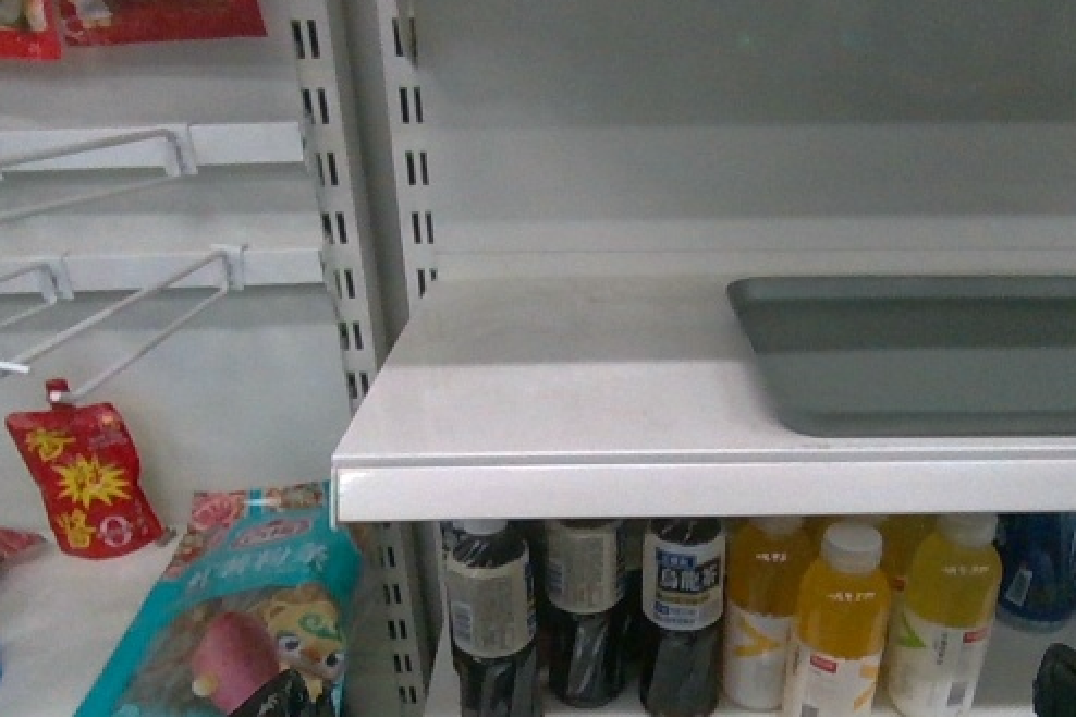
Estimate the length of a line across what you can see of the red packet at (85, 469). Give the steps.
True size ~ 17.2 cm
Endpoints: (47, 383), (123, 555)
Size in the image = sqrt((123 - 47)**2 + (555 - 383)**2) = 188 px
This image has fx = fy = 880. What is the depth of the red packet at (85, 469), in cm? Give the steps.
Distance = focal length * true size / size in the image = 880 * 17.2 / 188 = 80.5 cm
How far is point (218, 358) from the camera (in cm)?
79.9
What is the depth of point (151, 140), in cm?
68.4
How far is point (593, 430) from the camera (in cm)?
50.3
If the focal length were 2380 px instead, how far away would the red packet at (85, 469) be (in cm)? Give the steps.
Distance = focal length * true size / size in the image = 2380 * 17.2 / 188 = 217.7 cm
